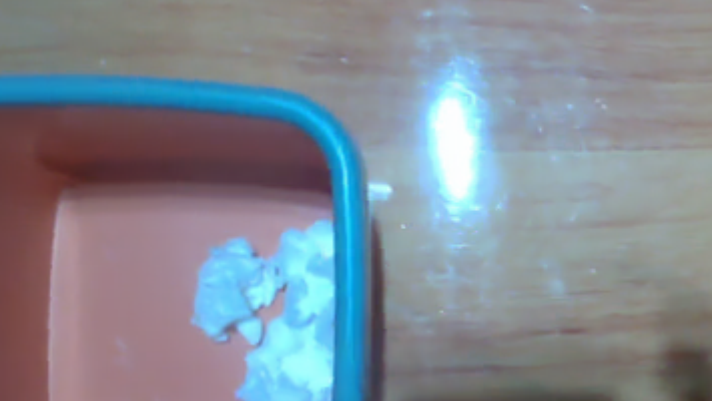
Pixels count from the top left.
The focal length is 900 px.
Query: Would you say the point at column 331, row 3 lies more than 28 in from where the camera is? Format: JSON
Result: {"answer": false}
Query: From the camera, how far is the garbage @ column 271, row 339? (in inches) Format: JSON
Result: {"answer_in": 15.6}
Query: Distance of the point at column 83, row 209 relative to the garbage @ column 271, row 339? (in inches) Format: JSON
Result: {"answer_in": 4.2}
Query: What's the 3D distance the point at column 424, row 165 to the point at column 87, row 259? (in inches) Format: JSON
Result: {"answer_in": 6.2}
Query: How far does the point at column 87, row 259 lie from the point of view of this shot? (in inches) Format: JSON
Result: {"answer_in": 16.6}
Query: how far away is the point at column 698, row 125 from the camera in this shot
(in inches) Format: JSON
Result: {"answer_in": 16.0}
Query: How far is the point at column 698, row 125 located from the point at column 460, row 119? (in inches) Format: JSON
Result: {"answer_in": 4.3}
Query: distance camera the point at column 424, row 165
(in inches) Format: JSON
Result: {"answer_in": 16.4}
